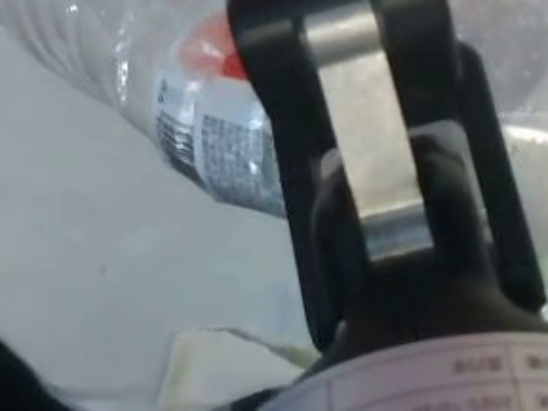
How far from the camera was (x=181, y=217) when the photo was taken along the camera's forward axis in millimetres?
726

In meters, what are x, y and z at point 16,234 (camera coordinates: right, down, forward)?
(-0.169, 0.019, 0.753)

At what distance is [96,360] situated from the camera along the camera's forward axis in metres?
0.877

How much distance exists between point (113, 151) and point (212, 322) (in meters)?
0.192

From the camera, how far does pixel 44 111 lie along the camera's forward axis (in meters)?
0.655

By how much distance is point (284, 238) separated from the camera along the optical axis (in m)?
0.734

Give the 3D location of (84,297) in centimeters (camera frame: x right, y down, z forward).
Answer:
(-13.3, 6.5, 80.8)

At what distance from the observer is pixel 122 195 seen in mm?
711

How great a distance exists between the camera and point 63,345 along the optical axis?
33.97 inches

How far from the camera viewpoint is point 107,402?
3.044 feet

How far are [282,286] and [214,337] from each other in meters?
0.088

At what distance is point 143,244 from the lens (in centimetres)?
75.1

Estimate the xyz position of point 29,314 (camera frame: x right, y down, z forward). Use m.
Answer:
(-0.177, 0.079, 0.832)

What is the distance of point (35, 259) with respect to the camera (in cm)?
77.4
